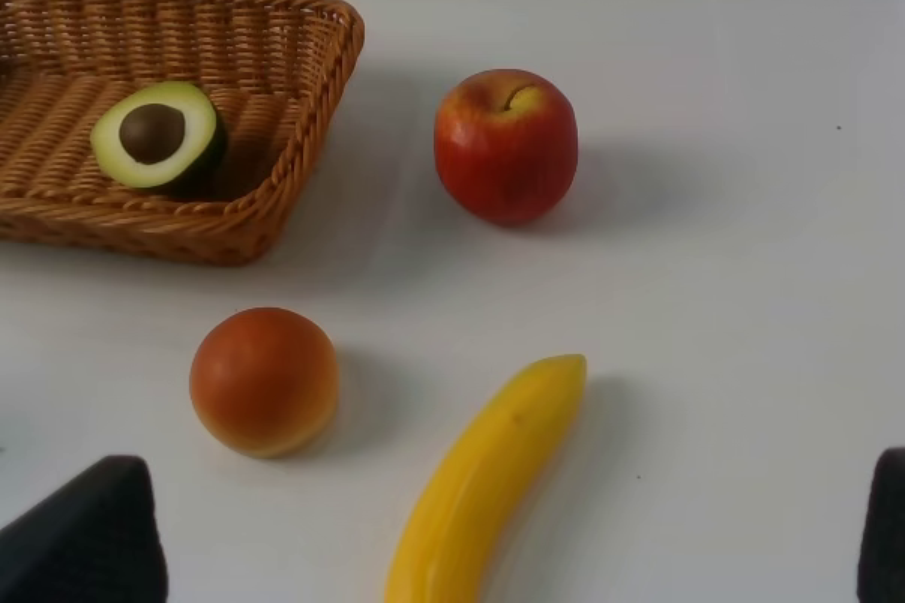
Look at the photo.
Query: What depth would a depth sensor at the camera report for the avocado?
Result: Around 500 mm
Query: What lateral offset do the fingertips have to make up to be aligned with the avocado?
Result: 168 mm left
